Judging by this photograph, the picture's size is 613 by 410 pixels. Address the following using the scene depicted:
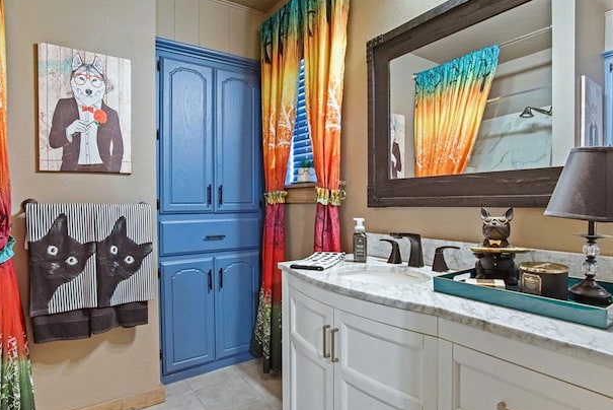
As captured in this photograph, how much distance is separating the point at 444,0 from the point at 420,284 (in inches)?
47.5

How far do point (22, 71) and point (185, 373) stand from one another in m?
1.98

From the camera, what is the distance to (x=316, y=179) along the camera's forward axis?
2149 millimetres

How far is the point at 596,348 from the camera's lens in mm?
681

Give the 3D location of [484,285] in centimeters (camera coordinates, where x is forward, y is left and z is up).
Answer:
(100, -50, -23)

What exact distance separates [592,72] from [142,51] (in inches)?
84.3

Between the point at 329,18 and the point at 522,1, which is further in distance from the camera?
the point at 329,18

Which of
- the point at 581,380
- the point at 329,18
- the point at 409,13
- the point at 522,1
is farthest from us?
the point at 329,18

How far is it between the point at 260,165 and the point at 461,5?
1699 millimetres

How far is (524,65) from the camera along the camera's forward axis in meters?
1.27

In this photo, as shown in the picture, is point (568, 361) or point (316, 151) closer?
point (568, 361)

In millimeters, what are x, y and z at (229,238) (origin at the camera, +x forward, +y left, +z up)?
(2604, 557, -246)

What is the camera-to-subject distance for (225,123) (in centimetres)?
259

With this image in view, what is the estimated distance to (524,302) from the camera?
90 centimetres

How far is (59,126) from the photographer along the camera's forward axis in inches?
72.8

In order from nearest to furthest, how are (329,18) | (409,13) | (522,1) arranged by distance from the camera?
(522,1)
(409,13)
(329,18)

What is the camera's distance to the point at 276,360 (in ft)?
7.81

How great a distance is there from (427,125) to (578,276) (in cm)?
83

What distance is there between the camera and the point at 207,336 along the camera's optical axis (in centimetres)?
250

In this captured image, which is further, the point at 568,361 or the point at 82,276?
the point at 82,276

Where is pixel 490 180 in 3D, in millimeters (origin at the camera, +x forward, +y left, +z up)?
(1353, -702, 94)

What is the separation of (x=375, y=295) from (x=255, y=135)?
1893 mm

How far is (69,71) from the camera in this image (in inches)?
73.8
